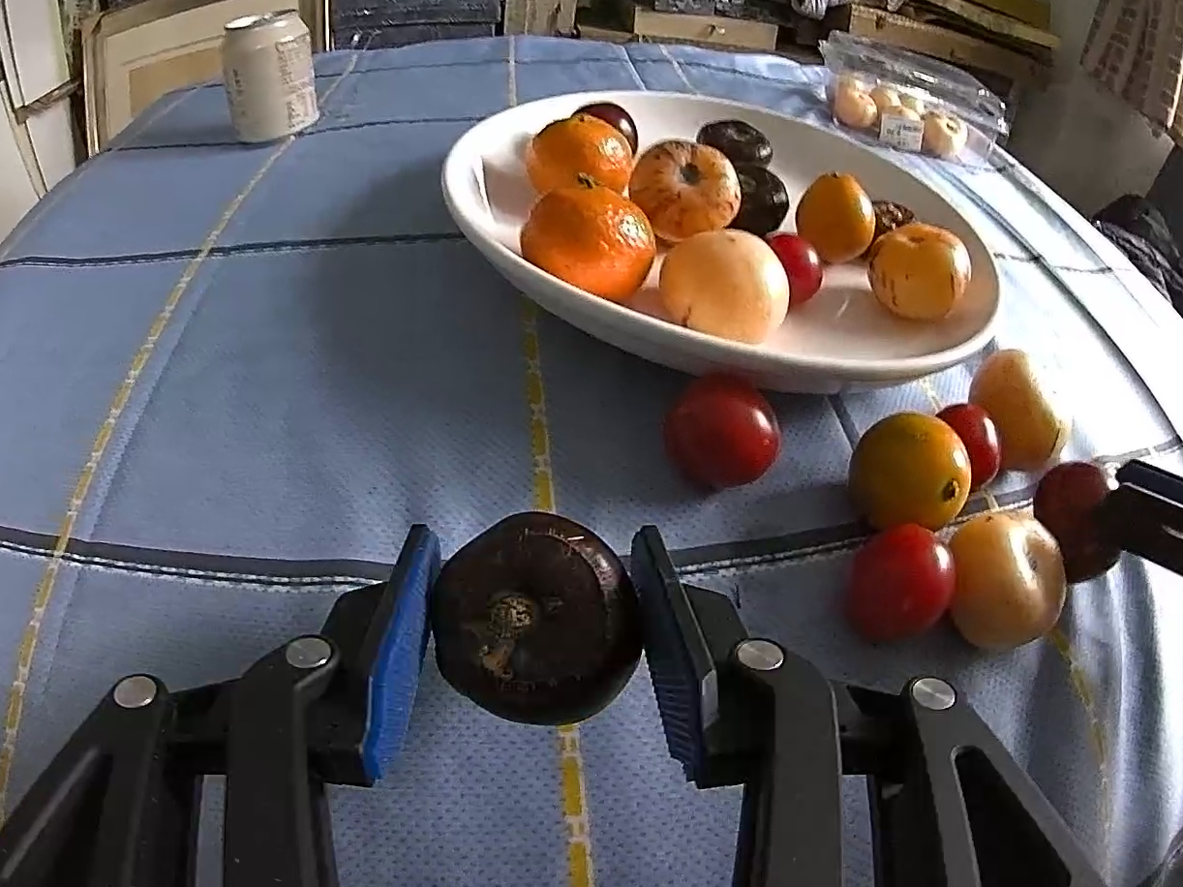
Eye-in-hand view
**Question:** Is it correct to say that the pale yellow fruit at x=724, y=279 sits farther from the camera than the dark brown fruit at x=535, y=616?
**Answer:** yes

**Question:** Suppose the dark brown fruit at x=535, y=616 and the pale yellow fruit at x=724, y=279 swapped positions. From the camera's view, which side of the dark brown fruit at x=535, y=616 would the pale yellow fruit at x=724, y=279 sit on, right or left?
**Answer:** left

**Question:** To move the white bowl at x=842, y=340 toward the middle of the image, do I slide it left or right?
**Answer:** left

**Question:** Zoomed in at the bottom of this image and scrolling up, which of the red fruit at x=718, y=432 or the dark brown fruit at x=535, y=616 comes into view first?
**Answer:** the dark brown fruit

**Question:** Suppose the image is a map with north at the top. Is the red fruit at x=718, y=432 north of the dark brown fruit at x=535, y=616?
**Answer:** yes

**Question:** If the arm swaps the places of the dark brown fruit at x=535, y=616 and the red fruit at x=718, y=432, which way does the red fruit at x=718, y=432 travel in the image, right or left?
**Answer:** left

